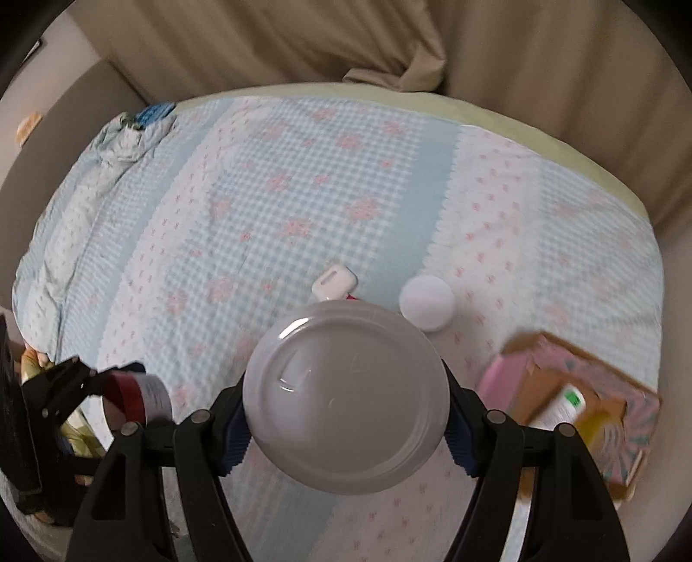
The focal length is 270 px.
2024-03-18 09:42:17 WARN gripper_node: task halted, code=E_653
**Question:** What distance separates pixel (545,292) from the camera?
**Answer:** Around 11.9 inches.

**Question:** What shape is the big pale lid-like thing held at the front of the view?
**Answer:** It is round, like a flat disc.

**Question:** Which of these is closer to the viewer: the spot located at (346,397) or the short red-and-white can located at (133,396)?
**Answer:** The spot located at (346,397).

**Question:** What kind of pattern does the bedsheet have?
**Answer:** Blue checks and stripes with pink flowers

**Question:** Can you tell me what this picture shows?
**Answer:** A black gripper holds an object with a round, pale top over a bed with a patterned sheet, where a few small white items and an open box of things are lying.

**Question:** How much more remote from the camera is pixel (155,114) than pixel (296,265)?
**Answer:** Around 8.5 inches.

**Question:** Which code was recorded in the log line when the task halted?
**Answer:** E_653

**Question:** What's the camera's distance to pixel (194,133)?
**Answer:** Around 20.6 inches.

